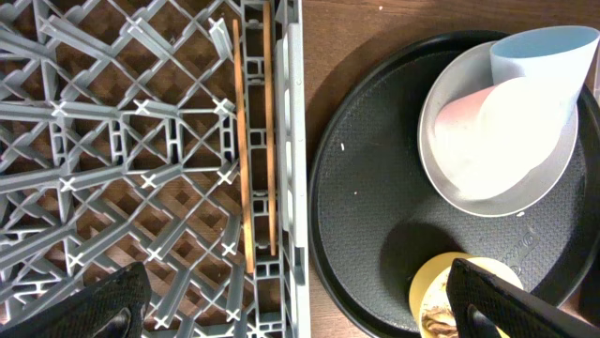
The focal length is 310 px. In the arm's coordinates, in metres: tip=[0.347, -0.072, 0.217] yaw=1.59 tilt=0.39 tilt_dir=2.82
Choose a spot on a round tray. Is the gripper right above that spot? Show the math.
Round tray: at (384, 222)
Going straight down, the gripper lands at: (271, 184)
Error right in the image ~ 0.126 m
Error up in the image ~ -0.046 m
Image right, in the arm's axes = (cos(yaw), sin(yaw)) = (cos(1.59), sin(1.59)) = (-0.019, 1.000)
Image up, in the arm's axes = (-sin(yaw), cos(yaw)) = (-1.000, -0.019)
Move = error right * image right + error up * image up = 0.126 * (-0.019, 1.000) + (-0.046) * (-1.000, -0.019) = (0.044, 0.127) m
New position = tip + move = (0.347, -0.072) + (0.044, 0.127) = (0.391, 0.055) m
Distance to move = sqrt(0.044**2 + 0.127**2) = 0.134 m
Lined up (within 0.02 m)? 0.134 >= 0.02, so no
